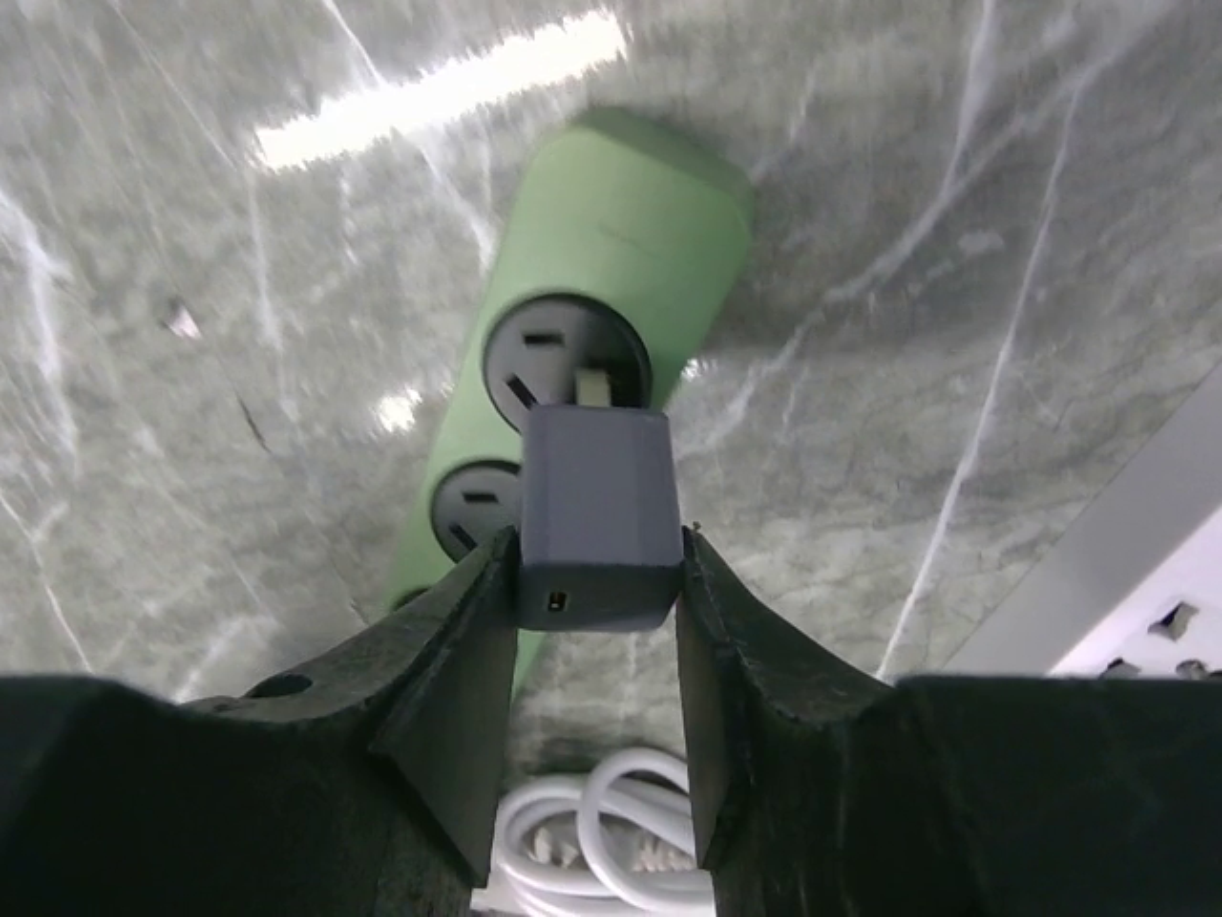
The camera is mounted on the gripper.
| depth reading for the dark grey plug (m) | 0.13 |
| the dark grey plug_width (m) | 0.03 |
| the dark grey plug overall length (m) | 0.04 |
